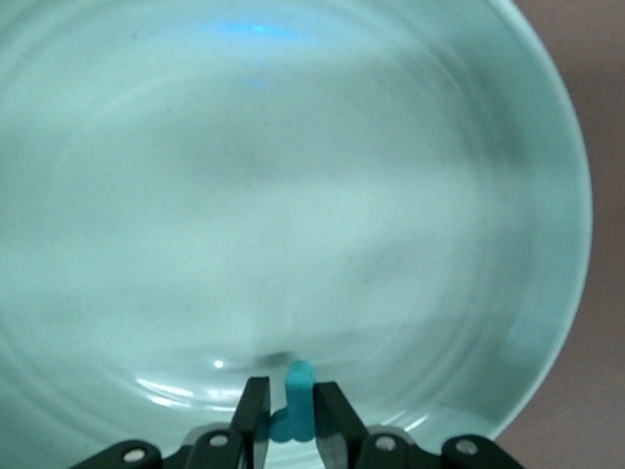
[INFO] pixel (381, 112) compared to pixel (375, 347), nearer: Pixel (381, 112).
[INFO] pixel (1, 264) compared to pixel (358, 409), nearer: Pixel (1, 264).
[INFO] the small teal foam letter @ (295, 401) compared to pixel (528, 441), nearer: The small teal foam letter @ (295, 401).
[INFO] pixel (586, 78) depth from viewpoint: 13.3 cm.
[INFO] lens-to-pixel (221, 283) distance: 15.0 cm.
